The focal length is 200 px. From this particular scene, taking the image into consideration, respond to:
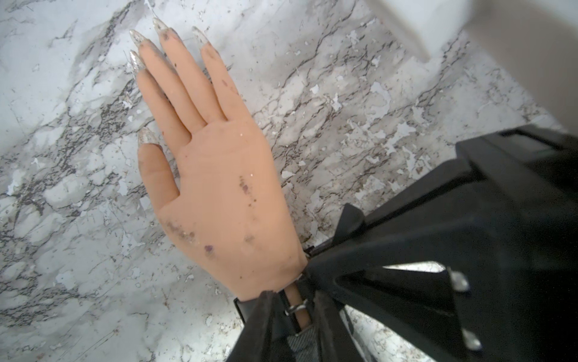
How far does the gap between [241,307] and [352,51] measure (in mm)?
185

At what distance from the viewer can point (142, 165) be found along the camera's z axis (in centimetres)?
13.5

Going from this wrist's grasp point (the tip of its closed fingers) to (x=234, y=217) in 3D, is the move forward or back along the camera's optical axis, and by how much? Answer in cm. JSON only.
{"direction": "forward", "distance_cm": 2.0}

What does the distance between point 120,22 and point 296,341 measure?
0.263 m

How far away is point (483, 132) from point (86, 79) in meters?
0.321

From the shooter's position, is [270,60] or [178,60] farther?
[270,60]

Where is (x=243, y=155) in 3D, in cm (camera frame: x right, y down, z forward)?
(-2.9, -1.6, 12.4)

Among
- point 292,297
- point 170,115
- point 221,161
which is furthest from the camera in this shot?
point 170,115

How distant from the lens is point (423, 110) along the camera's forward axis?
0.497 feet

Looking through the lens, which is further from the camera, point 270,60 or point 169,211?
point 270,60

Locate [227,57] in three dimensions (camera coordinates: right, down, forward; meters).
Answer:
(-0.052, -0.098, 0.166)

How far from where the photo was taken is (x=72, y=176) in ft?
0.554

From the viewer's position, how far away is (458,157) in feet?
0.244

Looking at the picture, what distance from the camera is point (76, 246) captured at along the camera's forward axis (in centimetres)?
16.4

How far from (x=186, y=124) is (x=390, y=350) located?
205 mm

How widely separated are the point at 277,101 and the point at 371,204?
103 mm

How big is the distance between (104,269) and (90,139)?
0.332 ft

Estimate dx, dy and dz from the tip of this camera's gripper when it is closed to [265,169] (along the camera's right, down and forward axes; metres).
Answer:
(-0.016, -0.059, 0.028)

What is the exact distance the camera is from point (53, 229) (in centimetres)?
16.7

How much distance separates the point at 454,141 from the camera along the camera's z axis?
14.8 centimetres

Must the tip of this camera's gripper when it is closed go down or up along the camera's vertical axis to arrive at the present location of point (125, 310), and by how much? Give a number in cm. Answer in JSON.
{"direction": "down", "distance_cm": 4.1}

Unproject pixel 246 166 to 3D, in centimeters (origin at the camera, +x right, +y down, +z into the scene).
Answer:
(-2.7, -1.0, 12.2)

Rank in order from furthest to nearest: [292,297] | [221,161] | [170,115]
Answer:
1. [170,115]
2. [221,161]
3. [292,297]

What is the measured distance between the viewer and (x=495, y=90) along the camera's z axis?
149 millimetres

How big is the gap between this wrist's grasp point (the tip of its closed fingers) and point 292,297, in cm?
0.8

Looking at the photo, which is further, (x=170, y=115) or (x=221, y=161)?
(x=170, y=115)

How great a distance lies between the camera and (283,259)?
0.367 ft
